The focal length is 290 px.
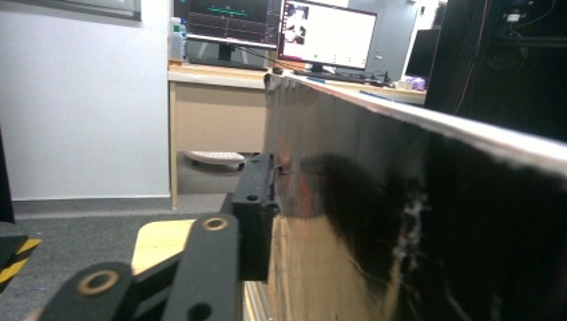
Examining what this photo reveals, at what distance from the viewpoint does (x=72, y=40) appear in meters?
1.164

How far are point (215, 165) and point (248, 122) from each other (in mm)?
708

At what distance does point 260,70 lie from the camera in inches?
64.18

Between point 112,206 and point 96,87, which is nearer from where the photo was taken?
point 96,87

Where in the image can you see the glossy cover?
[403, 201]

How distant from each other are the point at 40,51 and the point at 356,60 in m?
1.633

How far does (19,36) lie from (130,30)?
39.4 centimetres

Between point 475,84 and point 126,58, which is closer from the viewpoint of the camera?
point 126,58

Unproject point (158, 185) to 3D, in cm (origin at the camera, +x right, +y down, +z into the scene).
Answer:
(-64.9, 12.7, 149.6)

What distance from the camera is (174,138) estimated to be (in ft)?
4.653

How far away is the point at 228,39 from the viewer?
5.537 ft

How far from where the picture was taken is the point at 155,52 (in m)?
1.264

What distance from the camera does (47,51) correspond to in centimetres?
115.3

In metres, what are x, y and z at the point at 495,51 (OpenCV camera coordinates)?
(0.980, -0.506, 1.334)

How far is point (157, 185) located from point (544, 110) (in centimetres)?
185.3

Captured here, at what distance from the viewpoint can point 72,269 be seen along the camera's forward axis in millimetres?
1086

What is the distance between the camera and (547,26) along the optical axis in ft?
3.974
